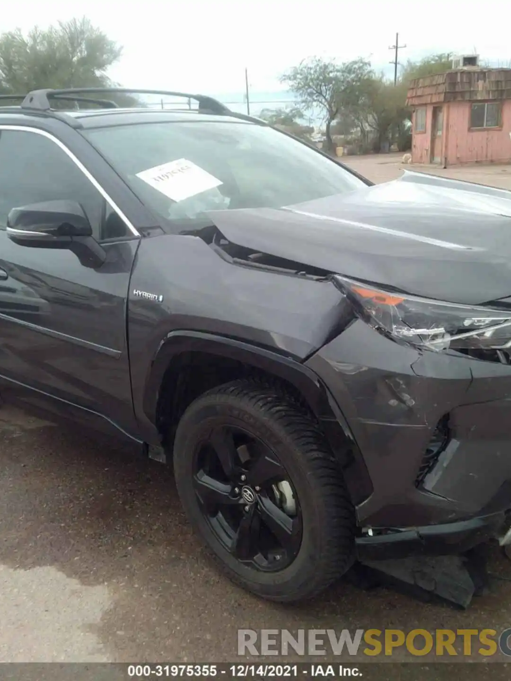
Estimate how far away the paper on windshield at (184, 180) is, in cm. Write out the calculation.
Endpoints: (135, 174), (222, 183)
Physical size ≈ 38.4 cm
Apparent size = √((222 - 135)² + (183 - 174)²) = 87 px
Focal length ≈ 680 px
Depth = focal length × physical size / apparent size = 680 × 38.4 / 87 = 300.1 cm
